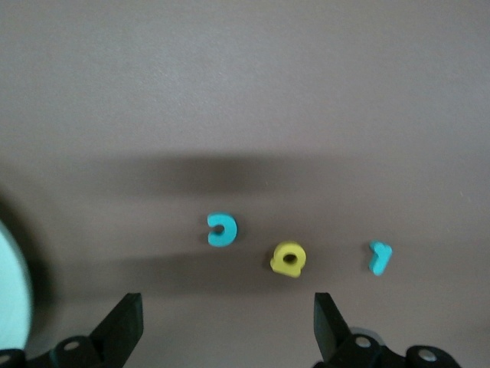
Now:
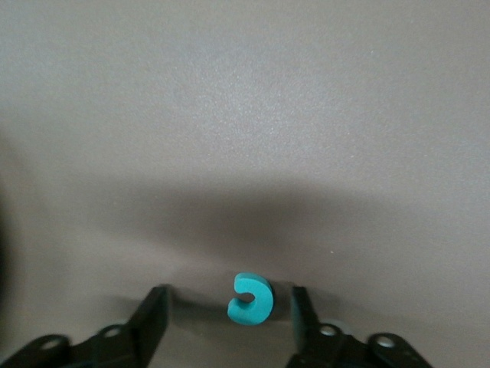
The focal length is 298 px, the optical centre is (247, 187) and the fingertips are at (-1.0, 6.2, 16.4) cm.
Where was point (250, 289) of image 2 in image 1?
[220, 222]
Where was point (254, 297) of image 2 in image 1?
[223, 227]
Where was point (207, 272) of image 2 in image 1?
[187, 216]
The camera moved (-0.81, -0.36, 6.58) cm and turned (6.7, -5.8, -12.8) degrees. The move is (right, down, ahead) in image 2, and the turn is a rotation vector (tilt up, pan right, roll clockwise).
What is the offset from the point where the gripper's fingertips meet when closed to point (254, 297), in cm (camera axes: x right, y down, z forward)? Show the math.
In image 1: (223, 227)
Lens distortion: small
Corrected for the turn = (223, 227) rotated by (-6.7, 5.8, 12.8) degrees = (240, 260)
Shift in y = 260 - 297 = -37 px
Pixels from centre = 260 - 187 = 73 px
Depth = (focal length × move down - pixels from centre × move ahead) / shift = (298 × (-0.36) - 73 × 6.58) / (-37) = (-107.28 - 480.34) / (-37) = -587.62 / (-37) = 15.9 cm
Right of the camera = (x - centre x) × depth / focal length = (254 - 247) × 15.9 / 298 = 0.4 cm
Down from the camera = (y - centre y) × depth / focal length = (297 - 187) × 15.9 / 298 = 5.9 cm
From the fingertips = (right, down, depth) - fingertips = (0.4, 5.9, 15.9) - (-1.0, 6.2, 16.4) = (1.4, -0.3, -0.5) cm
Would closing now pinch that exact spot? yes
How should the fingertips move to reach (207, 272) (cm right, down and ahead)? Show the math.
In image 1: (187, 216)
Lens distortion: small
Corrected for the turn = (187, 216) rotated by (-6.7, 5.8, 12.8) degrees = (208, 240)
Shift in y = 240 - 272 = -32 px
Pixels from centre = 240 - 187 = 53 px
Depth = (focal length × move down - pixels from centre × move ahead) / shift = (298 × (-0.36) - 53 × 6.58) / (-32) = (-107.28 - 348.74) / (-32) = -456.02 / (-32) = 14.3 cm
Right of the camera = (x - centre x) × depth / focal length = (207 - 247) × 14.3 / 298 = -1.9 cm
Down from the camera = (y - centre y) × depth / focal length = (272 - 187) × 14.3 / 298 = 4.1 cm
From the fingertips = (right, down, depth) - fingertips = (-1.9, 4.1, 14.3) - (-1.0, 6.2, 16.4) = (-0.9, -2.1, -2.1) cm
Would closing now pinch that exact spot? no
